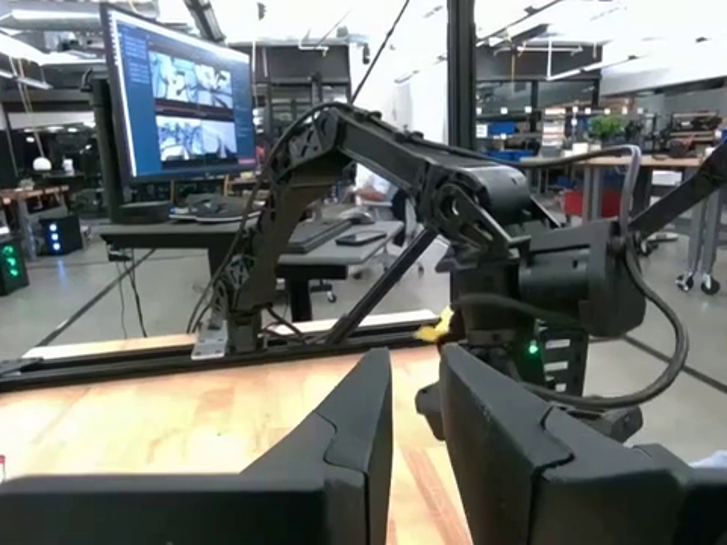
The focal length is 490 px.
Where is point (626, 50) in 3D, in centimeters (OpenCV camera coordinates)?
(291.4, -245.9, 540.4)

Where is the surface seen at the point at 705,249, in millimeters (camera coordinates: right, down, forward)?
(2448, -168, 3478)

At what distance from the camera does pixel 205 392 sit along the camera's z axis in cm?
67.9

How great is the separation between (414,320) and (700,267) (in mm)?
3527

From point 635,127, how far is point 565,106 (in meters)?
1.041

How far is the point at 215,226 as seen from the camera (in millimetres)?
1259

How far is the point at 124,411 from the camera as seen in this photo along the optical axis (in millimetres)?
634

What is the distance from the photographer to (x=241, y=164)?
66.08 inches

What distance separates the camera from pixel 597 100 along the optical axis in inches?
221.66

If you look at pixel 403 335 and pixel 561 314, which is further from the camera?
pixel 403 335

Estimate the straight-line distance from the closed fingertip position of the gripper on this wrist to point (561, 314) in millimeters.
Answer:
248

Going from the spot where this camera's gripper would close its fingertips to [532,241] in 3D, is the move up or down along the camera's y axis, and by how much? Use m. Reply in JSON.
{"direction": "up", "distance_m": 0.042}

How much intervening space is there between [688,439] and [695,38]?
510.2 centimetres

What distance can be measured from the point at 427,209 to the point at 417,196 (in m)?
0.022

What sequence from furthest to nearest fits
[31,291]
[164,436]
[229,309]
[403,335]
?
[31,291], [403,335], [229,309], [164,436]

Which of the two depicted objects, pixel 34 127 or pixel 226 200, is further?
pixel 34 127

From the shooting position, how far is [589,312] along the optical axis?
308 mm

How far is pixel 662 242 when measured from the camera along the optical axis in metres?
4.682

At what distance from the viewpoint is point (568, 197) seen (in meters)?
5.147

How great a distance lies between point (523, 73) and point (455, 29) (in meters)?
5.443

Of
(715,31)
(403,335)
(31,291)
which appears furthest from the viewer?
(715,31)

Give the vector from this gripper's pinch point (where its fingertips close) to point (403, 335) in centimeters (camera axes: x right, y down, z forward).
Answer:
(5.7, 8.6, 71.8)

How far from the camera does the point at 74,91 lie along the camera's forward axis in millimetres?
5499

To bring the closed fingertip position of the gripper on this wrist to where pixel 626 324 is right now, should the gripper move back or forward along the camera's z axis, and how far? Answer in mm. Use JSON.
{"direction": "forward", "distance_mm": 199}

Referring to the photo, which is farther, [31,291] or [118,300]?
[31,291]

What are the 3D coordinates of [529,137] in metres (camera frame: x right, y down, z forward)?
(1.861, -1.520, 5.497)

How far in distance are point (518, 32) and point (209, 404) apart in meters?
5.799
